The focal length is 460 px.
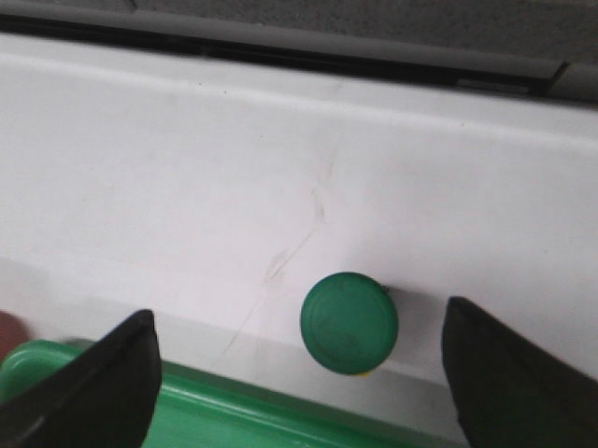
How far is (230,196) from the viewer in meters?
0.28

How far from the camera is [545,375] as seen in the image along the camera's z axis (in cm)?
7.7

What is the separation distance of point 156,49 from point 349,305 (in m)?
0.23

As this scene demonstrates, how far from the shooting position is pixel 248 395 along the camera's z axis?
0.23 meters

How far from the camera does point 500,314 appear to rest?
24.3 cm

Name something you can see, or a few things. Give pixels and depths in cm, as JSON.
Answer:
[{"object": "green cap", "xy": [350, 322], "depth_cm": 17.9}]

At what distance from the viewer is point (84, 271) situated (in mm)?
281

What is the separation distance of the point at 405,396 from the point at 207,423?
10.5 centimetres

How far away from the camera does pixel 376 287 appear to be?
0.595ft

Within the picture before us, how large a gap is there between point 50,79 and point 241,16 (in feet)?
0.54

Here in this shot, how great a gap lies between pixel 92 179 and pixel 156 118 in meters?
0.06

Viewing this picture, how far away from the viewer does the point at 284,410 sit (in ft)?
0.72

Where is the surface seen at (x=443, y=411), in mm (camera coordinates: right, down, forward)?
(74, 99, 232)

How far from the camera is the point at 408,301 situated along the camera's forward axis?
9.85 inches

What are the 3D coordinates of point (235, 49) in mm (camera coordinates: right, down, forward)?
(-39, -105, 296)

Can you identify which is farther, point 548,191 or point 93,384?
point 548,191

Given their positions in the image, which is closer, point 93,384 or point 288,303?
point 93,384

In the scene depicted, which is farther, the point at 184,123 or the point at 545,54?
the point at 184,123
